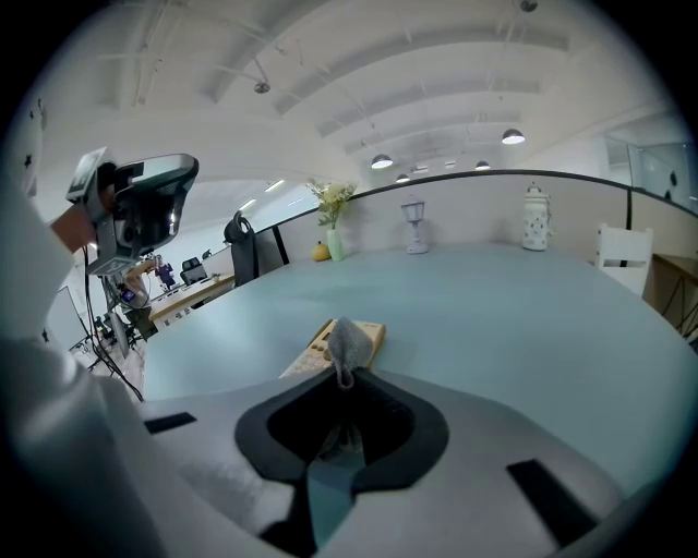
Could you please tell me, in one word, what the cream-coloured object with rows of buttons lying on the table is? Calculator
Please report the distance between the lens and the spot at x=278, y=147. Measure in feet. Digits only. 8.3
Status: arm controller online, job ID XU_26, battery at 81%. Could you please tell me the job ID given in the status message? The job ID is XU_26.
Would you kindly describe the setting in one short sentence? It is a bright indoor office with a pale blue table in front of a low partition.
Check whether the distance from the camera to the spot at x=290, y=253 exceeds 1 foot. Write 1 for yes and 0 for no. 1
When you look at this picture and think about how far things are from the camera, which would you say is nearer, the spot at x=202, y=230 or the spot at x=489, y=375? spot at x=489, y=375
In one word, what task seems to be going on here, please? Wiping
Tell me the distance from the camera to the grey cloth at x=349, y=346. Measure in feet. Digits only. 0.3
